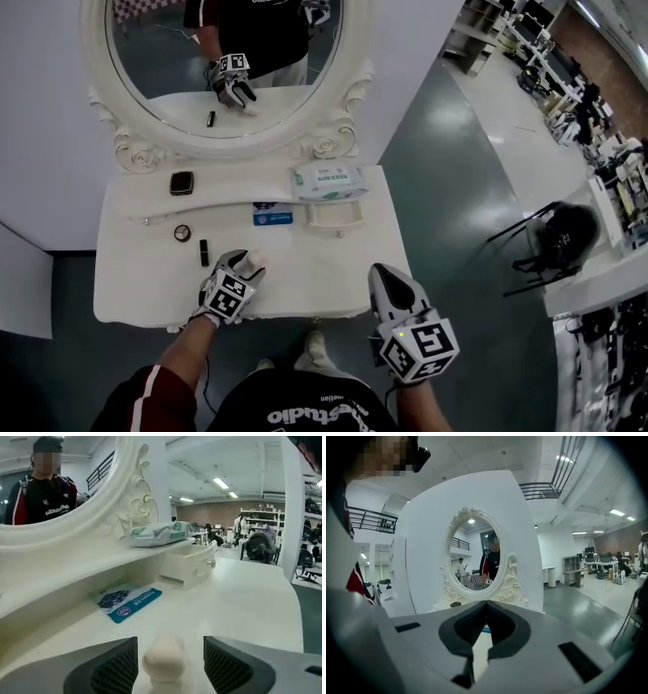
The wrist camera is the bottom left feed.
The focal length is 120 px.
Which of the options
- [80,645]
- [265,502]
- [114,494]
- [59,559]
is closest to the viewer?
[80,645]

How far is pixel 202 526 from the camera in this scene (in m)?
5.082

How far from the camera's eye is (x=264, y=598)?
19.2 centimetres

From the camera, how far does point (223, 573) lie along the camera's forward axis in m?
0.323

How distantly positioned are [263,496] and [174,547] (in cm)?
653.0

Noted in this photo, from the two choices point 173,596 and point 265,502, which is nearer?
point 173,596

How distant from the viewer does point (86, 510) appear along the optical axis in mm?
249

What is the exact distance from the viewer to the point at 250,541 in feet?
4.920

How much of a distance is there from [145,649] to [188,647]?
0.053 metres

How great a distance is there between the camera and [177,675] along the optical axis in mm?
80

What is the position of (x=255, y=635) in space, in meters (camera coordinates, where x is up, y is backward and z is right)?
(-0.092, -0.123, 0.125)

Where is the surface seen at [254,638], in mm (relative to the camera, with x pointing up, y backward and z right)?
(-94, -119, 121)

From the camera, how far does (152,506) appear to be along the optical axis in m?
0.394

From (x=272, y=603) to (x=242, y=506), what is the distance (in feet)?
19.694

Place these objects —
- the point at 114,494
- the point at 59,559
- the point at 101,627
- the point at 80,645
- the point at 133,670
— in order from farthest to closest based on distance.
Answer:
the point at 114,494 > the point at 59,559 > the point at 101,627 > the point at 80,645 > the point at 133,670

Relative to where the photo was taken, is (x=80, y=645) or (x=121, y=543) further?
(x=121, y=543)

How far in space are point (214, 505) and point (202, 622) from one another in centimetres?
577.8

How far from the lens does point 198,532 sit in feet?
16.882

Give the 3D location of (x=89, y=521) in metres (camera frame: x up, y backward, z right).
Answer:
(0.099, -0.257, -0.159)

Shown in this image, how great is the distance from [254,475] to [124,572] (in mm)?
4875

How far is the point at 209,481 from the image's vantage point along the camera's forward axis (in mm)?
3636

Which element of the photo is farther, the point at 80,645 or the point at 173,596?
the point at 173,596

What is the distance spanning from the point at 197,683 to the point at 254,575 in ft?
1.036
